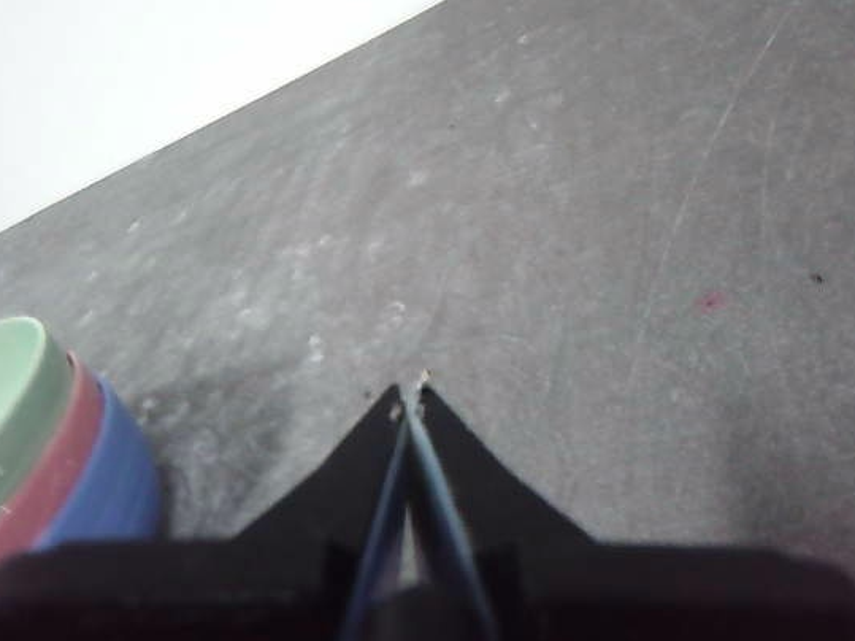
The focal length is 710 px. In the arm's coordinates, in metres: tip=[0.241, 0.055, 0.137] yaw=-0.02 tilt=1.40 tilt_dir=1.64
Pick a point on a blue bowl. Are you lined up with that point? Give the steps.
Blue bowl: at (113, 503)
Where the gripper would land if lowered vertically: below the image
Gap right in the image ≈ -0.180 m
Gap up in the image ≈ 0.102 m
Image right, in the arm's axes = (cos(yaw), sin(yaw)) = (cos(-0.02), sin(-0.02)) = (1.000, -0.020)
Image up, in the arm's axes = (-sin(yaw), cos(yaw)) = (0.020, 1.000)
Move = gap right × image right + gap up × image up = -0.180 × (1.000, -0.020) + 0.102 × (0.020, 1.000) = (-0.178, 0.106) m
New position = tip + move = (0.241, 0.055) + (-0.178, 0.106) = (0.063, 0.161) m
Distance to move = √((-0.178)² + 0.106²) = 0.207 m
Lined up (within 0.02 m)? 0.207 ≥ 0.02, so no
